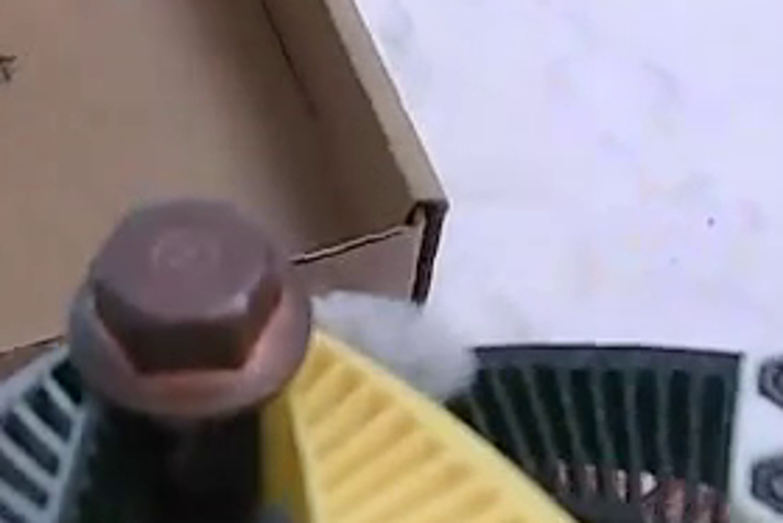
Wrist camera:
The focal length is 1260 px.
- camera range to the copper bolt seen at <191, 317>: 10.2 cm.
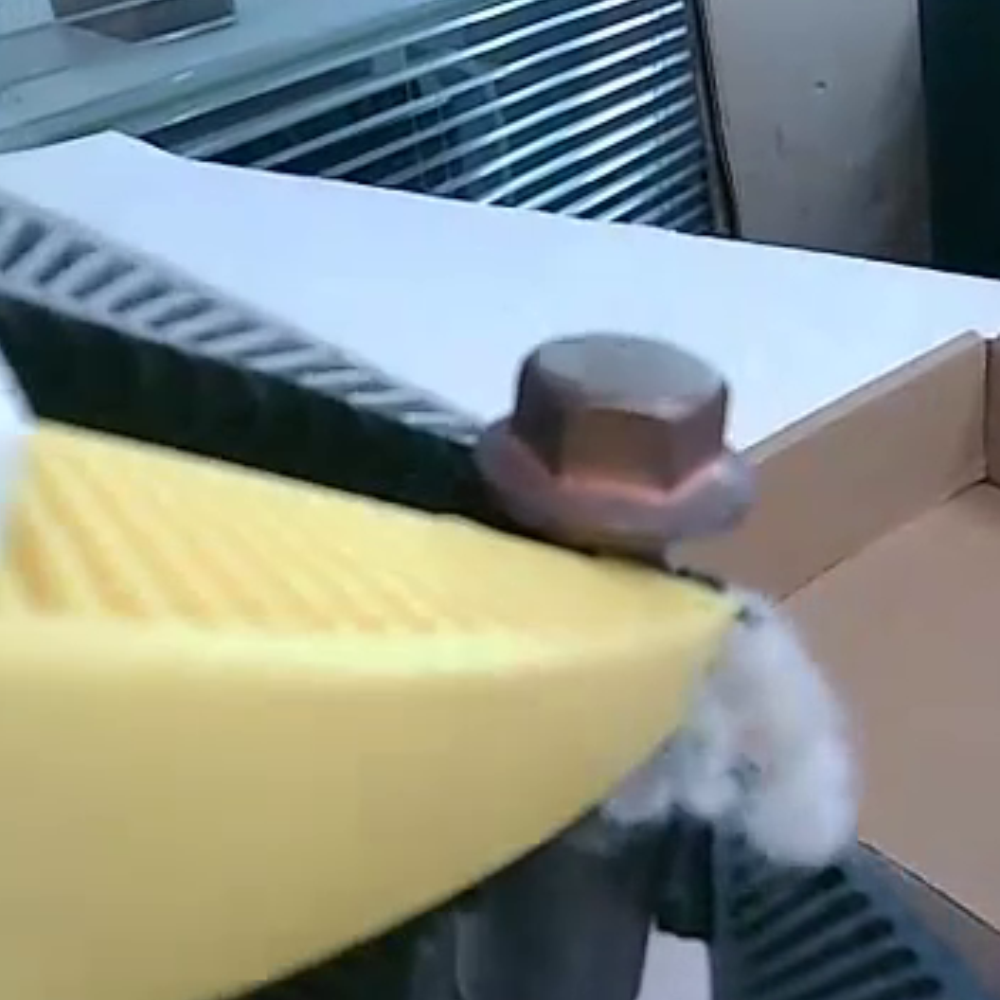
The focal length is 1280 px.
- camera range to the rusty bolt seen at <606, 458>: 8.7 cm.
